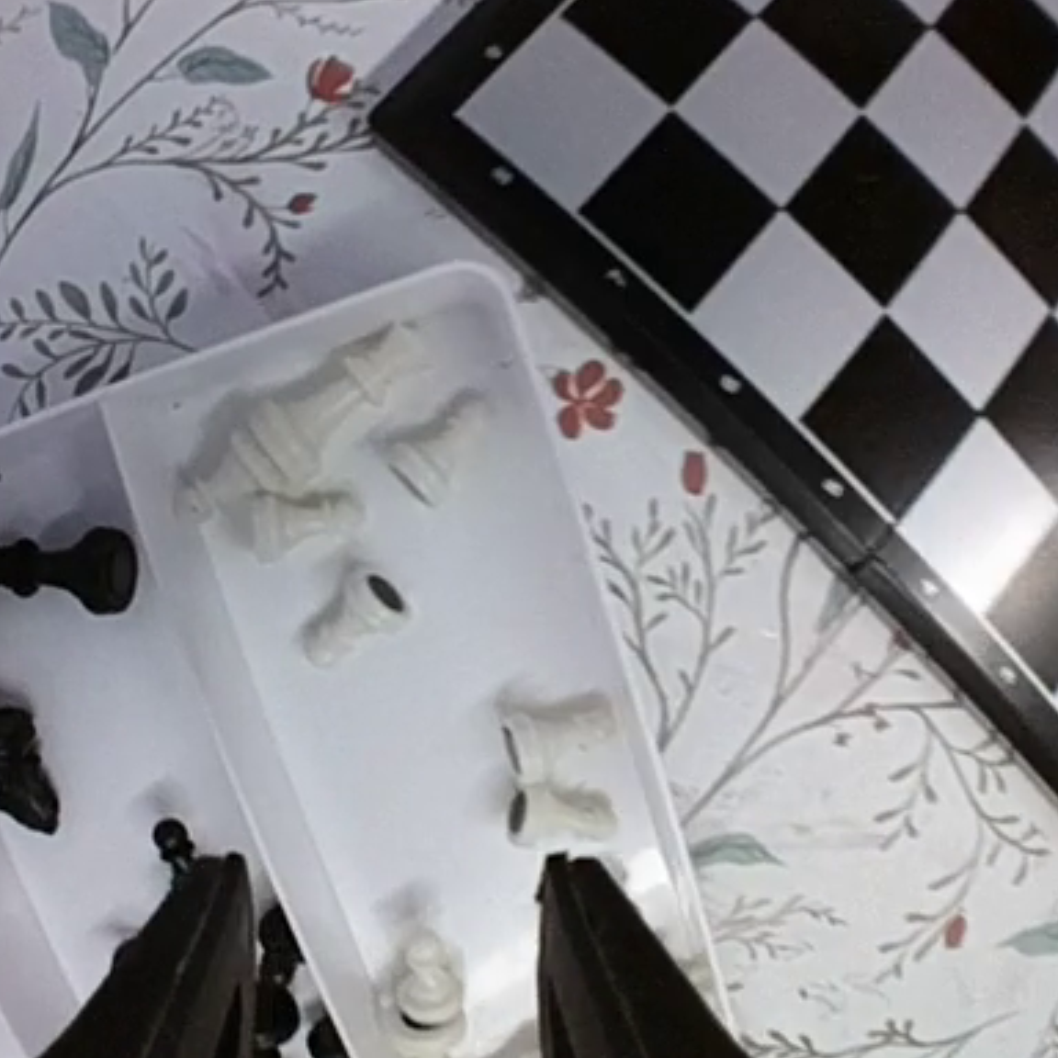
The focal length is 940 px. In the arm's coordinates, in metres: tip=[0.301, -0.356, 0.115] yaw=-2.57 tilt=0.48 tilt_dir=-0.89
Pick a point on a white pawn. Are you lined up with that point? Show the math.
White pawn: pixel (422, 461)
Going straight down, the gripper lands at: (427, 673)
Offset right in the image ≈ -0.002 m
Offset up in the image ≈ 0.047 m
Image right, in the arm's axes = (cos(yaw), sin(yaw)) = (cos(-2.57), sin(-2.57)) = (-0.841, -0.541)
Image up, in the arm's axes = (-sin(yaw), cos(yaw)) = (0.541, -0.841)
Move = offset right × image right + offset up × image up = -0.002 × (-0.841, -0.541) + 0.047 × (0.541, -0.841) = (0.027, -0.038) m
New position = tip + move = (0.301, -0.356) + (0.027, -0.038) = (0.328, -0.394) m
Length of the move = √(0.027² + (-0.038)²) = 0.047 m
Lined up (within 0.02 m)? 0.047 ≥ 0.02, so no
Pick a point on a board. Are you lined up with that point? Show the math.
Board: pixel (877, 106)
Going straight down, the gripper lands at: (427, 673)
Offset right in the image ≈ 0.101 m
Offset up in the image ≈ 0.125 m
Image right, in the arm's axes = (cos(yaw), sin(yaw)) = (cos(-2.57), sin(-2.57)) = (-0.841, -0.541)
Image up, in the arm's axes = (-sin(yaw), cos(yaw)) = (0.541, -0.841)
Move = offset right × image right + offset up × image up = 0.101 × (-0.841, -0.541) + 0.125 × (0.541, -0.841) = (-0.017, -0.160) m
New position = tip + move = (0.301, -0.356) + (-0.017, -0.160) = (0.284, -0.516) m
Length of the move = √((-0.017)² + (-0.160)²) = 0.161 m
Lined up (within 0.02 m)? 0.161 ≥ 0.02, so no
